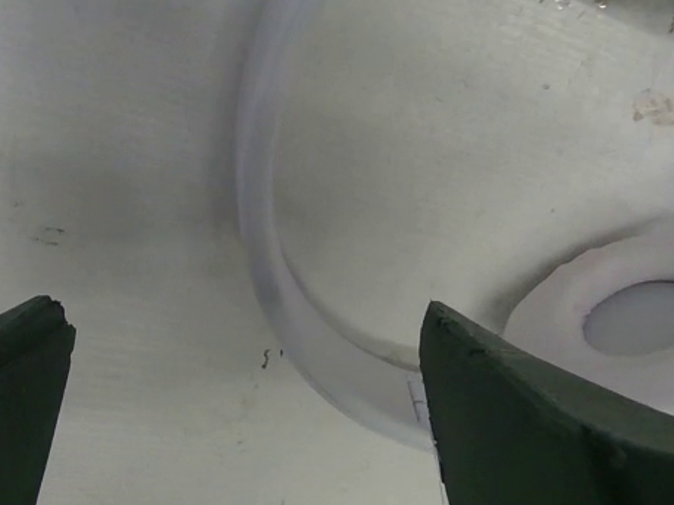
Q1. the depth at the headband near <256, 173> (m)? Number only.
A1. 0.184

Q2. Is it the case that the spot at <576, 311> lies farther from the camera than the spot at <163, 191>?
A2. Yes.

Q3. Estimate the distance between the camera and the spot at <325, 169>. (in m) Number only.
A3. 0.193

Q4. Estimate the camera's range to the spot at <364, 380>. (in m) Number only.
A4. 0.224

